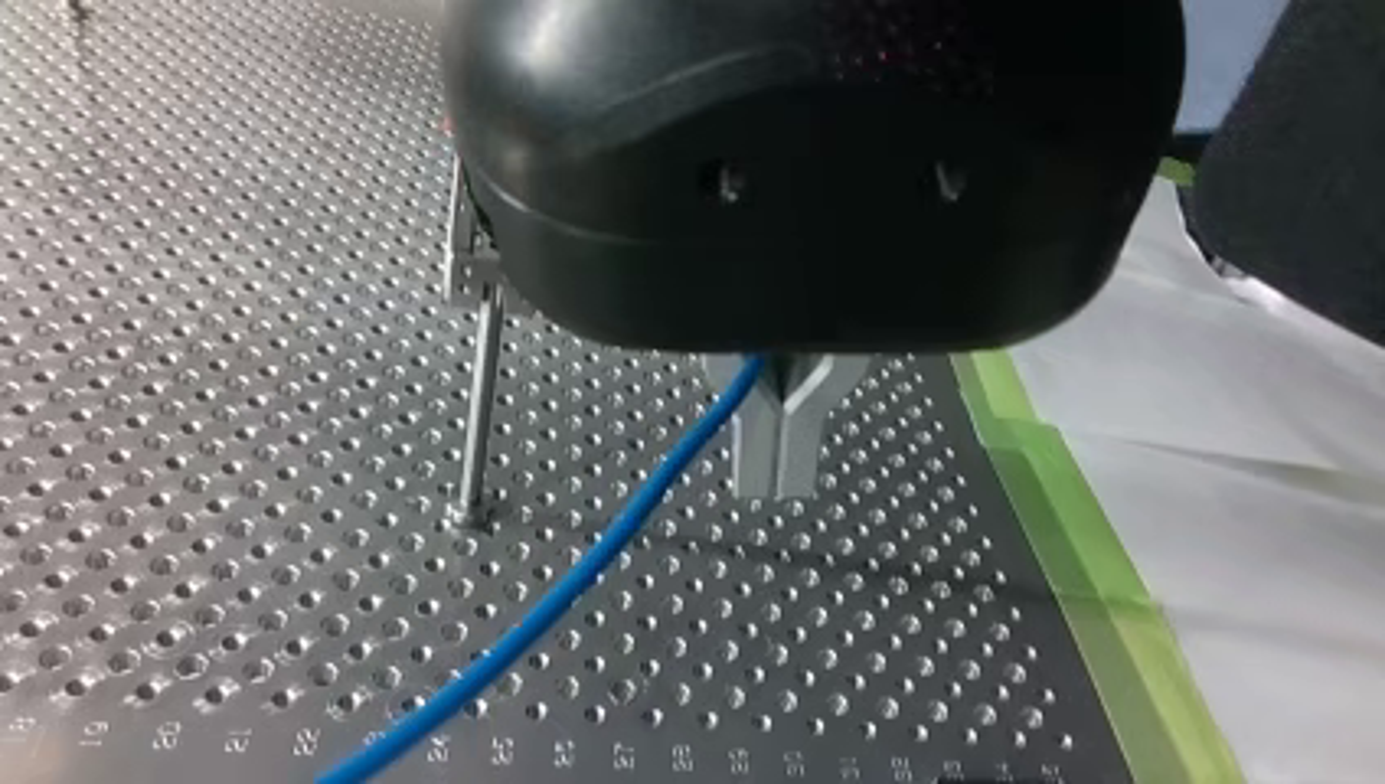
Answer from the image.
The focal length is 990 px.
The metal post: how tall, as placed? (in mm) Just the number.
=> 109
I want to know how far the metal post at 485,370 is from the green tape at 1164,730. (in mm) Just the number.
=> 298
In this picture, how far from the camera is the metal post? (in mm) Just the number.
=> 348
